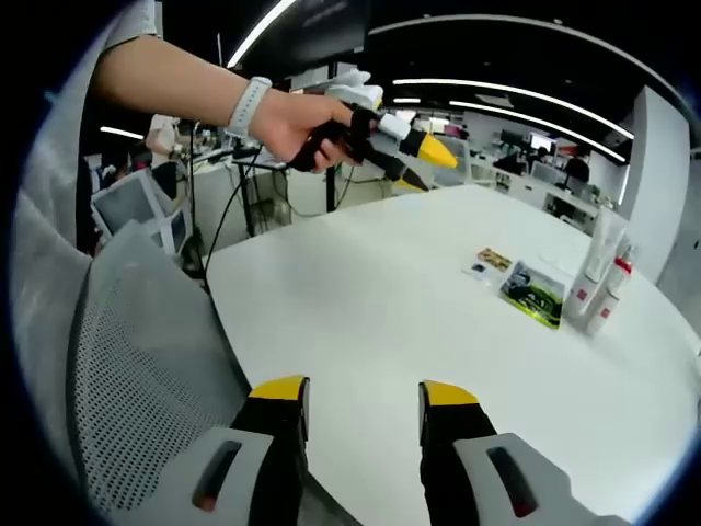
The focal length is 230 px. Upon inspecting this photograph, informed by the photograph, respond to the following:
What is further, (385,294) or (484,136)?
(484,136)

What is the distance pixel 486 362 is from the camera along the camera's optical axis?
8.48 inches

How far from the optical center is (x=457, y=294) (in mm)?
310

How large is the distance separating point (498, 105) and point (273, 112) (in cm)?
595.0

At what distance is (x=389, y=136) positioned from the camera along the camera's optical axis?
0.730 feet

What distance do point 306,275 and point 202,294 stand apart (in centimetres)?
16.3

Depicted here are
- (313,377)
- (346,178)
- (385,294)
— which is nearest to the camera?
(313,377)

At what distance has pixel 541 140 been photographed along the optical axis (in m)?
3.055

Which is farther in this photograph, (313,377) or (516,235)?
(516,235)

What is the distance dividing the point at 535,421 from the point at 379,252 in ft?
1.106

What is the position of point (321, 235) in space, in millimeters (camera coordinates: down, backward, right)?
(-76, -438, -84)

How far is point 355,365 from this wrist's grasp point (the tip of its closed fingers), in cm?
9.6

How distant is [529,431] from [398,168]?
336 millimetres

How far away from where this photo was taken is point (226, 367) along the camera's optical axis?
7.98 inches

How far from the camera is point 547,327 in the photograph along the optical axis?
0.828 feet

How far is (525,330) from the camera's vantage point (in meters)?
0.251

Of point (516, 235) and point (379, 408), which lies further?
point (516, 235)

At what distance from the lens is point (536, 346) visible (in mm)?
227

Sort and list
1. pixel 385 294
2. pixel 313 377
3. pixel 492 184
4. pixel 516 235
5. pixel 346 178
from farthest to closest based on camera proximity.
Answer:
pixel 346 178, pixel 492 184, pixel 516 235, pixel 385 294, pixel 313 377

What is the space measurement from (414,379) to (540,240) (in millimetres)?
571

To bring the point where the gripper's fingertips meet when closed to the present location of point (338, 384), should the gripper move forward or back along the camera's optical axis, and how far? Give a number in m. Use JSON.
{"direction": "forward", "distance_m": 0.069}

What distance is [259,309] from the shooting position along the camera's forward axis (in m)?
0.267

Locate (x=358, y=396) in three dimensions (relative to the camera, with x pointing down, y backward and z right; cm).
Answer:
(10.9, -18.7, -0.5)

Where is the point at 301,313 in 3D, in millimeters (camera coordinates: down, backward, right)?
(48, -268, -76)

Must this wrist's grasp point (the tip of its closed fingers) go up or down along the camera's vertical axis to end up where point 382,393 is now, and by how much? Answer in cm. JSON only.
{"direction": "down", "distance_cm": 5.3}

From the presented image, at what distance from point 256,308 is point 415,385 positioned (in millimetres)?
208

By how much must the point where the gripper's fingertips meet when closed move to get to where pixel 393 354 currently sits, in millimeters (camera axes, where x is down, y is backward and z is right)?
(27, -99, 18)
